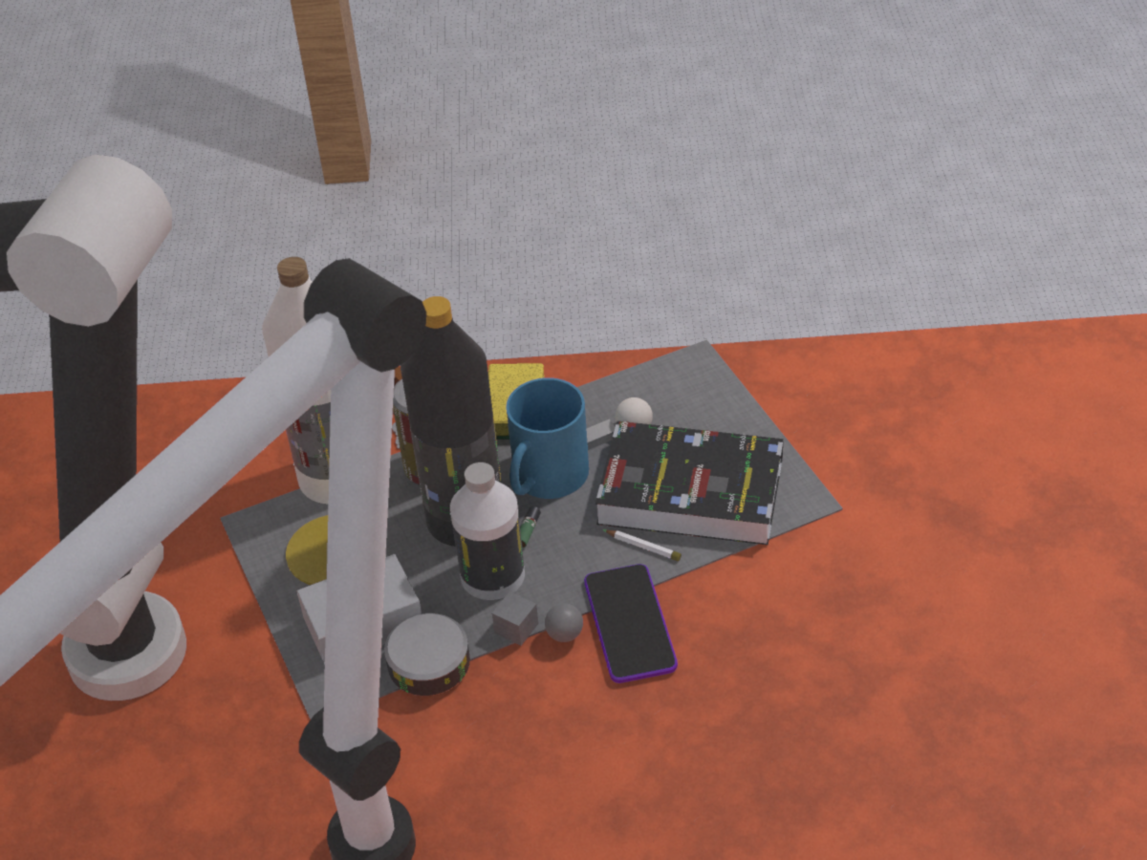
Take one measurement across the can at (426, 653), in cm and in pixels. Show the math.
Actual span ≈ 8.7 cm
Opposite edges: (419, 614), (435, 694)
Span in pixels = √((435 - 419)² + (694 - 614)²) = 82 px
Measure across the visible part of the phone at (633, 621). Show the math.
Actual span ≈ 7.0 cm
Opposite edges: (597, 632), (662, 614)
Span in pixels = √((662 - 597)² + (632 - 614)²) = 67 px
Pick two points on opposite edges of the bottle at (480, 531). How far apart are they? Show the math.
Actual span ≈ 6.8 cm
Opposite edges: (454, 535), (519, 527)
Span in pixels = √((519 - 454)² + (535 - 527)²) = 65 px
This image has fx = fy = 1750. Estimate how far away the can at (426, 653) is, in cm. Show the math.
Distance = focal length × actual span / span in pixels = 1750 × 8.7 / 82 = 185.7 cm
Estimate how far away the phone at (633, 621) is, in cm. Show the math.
Distance = focal length × actual span / span in pixels = 1750 × 7.0 / 67 = 182.8 cm
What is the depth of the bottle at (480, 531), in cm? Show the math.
Distance = focal length × actual span / span in pixels = 1750 × 6.8 / 65 = 183.1 cm
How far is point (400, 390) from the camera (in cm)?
191.2
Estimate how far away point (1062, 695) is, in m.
1.74
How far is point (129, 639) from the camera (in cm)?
176.7
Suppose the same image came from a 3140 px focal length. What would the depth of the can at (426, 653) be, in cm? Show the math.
Distance = focal length × actual span / span in pixels = 3140 × 8.7 / 82 = 333.1 cm
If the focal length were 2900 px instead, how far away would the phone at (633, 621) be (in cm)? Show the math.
Distance = focal length × actual span / span in pixels = 2900 × 7.0 / 67 = 303.0 cm
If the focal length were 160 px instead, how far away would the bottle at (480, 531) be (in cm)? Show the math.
Distance = focal length × actual span / span in pixels = 160 × 6.8 / 65 = 16.7 cm
